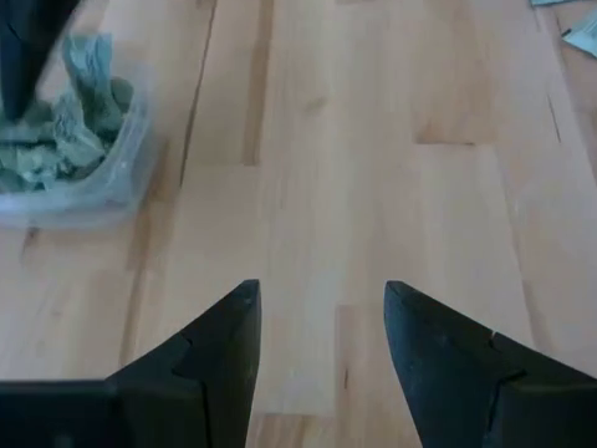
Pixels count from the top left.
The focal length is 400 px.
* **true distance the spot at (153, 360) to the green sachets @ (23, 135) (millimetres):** 198
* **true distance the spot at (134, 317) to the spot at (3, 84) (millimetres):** 118
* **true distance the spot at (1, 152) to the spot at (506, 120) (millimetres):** 276
